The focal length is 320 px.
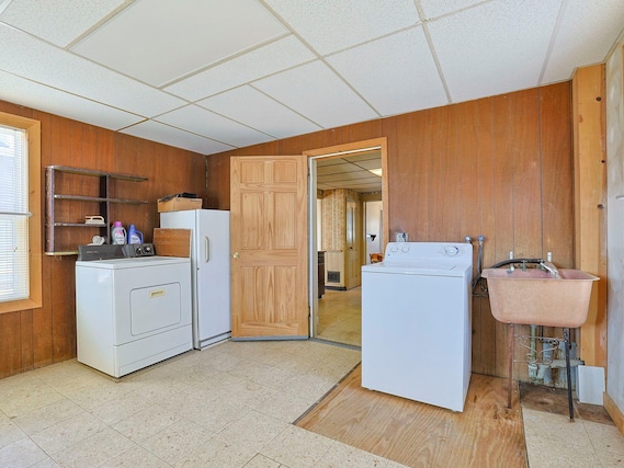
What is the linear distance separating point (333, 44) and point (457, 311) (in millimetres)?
1793

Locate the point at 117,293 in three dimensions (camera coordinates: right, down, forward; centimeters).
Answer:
(-156, 48, 252)

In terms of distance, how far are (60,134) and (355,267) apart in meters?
5.71

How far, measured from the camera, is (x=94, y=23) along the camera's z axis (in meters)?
1.61

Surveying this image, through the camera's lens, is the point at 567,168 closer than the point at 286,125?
Yes

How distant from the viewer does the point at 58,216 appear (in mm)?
2873

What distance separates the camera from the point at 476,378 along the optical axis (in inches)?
102

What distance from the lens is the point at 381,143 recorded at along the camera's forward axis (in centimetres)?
310

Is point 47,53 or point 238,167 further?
point 238,167

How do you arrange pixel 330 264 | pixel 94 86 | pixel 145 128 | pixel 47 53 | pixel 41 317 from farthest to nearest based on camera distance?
pixel 330 264, pixel 145 128, pixel 41 317, pixel 94 86, pixel 47 53

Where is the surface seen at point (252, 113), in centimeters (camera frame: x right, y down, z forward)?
(-55, -110, 291)

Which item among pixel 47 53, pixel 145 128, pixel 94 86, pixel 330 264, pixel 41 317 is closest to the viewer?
pixel 47 53

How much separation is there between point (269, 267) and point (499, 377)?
2.29 metres

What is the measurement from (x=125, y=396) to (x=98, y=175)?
214 centimetres

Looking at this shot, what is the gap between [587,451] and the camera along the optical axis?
1725 millimetres

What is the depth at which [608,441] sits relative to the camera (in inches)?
70.9

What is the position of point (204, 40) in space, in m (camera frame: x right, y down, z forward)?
(-0.61, -1.10, 1.79)

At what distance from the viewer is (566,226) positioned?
2413mm

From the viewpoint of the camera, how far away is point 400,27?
1.74 meters

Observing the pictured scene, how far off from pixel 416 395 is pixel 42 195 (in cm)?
346

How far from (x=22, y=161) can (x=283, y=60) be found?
2467mm

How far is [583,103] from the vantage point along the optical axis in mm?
2210

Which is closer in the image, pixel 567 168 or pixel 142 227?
pixel 567 168
